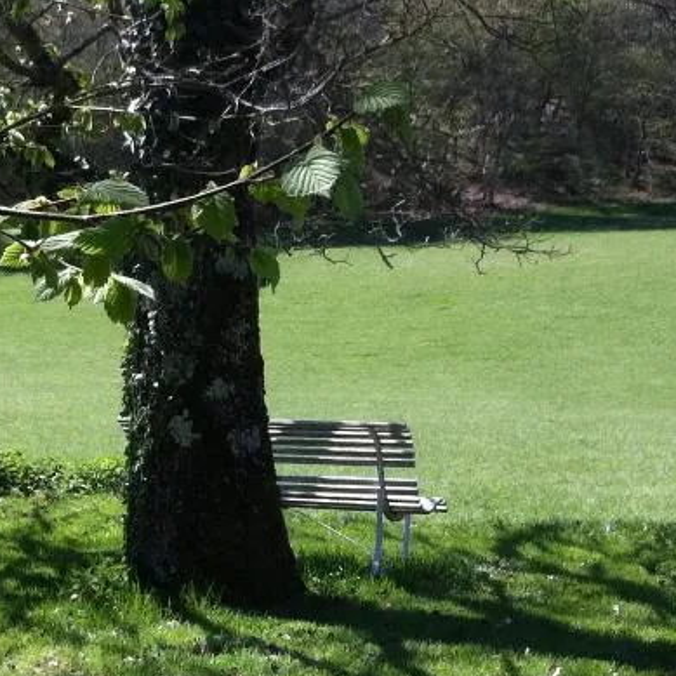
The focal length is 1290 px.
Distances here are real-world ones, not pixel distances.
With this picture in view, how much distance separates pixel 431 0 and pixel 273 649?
27.9 ft

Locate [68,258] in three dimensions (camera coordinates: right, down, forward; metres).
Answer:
(-0.52, -0.15, 2.47)

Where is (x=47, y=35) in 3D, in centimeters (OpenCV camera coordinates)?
(-323, -336, 1419)

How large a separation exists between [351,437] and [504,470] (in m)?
6.15

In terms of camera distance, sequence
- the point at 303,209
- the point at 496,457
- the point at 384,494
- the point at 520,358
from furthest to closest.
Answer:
the point at 520,358
the point at 496,457
the point at 384,494
the point at 303,209

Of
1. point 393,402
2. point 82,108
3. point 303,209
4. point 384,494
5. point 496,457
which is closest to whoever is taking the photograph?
point 303,209

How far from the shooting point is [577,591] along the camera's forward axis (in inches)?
267

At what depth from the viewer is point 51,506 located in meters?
8.77

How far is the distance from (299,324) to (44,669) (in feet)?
83.6

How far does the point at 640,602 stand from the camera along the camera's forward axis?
653 centimetres

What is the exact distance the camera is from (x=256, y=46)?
5656 millimetres

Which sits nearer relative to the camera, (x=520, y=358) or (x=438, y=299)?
(x=520, y=358)

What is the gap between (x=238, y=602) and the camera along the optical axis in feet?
20.4

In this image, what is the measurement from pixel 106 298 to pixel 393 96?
64 centimetres

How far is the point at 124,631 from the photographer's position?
563 cm

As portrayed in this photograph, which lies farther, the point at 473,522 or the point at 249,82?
the point at 473,522

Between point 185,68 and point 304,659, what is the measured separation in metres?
2.62

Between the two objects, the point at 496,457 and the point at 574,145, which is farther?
the point at 574,145

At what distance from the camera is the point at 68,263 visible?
2487 mm

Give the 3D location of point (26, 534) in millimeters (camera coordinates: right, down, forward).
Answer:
(-1881, 1188, 7774)

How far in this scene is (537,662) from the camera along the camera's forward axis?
535 centimetres

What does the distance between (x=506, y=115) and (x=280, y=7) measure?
35087 millimetres

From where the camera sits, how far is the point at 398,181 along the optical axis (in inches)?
317
